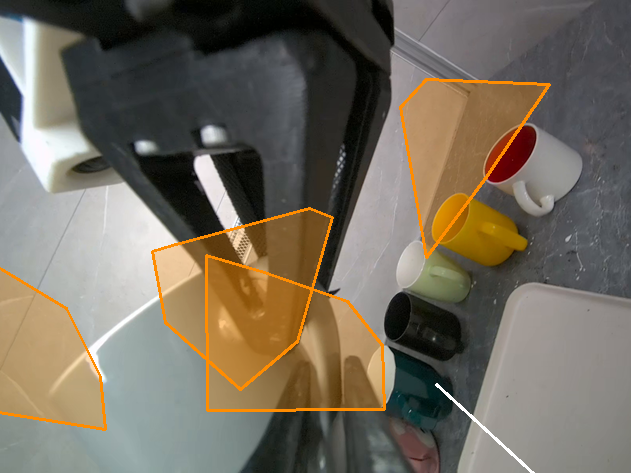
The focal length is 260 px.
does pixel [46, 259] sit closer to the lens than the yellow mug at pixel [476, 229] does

Nope.

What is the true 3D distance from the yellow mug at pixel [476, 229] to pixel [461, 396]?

~230 millimetres

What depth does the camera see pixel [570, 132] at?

About 364 millimetres.

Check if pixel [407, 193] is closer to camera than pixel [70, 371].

Nope.

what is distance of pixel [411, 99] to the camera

Around 695 millimetres.

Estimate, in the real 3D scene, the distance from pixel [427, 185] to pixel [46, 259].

~874 millimetres

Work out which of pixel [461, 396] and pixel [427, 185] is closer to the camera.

Pixel [461, 396], I think.

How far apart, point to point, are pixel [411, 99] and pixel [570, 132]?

approx 406 millimetres

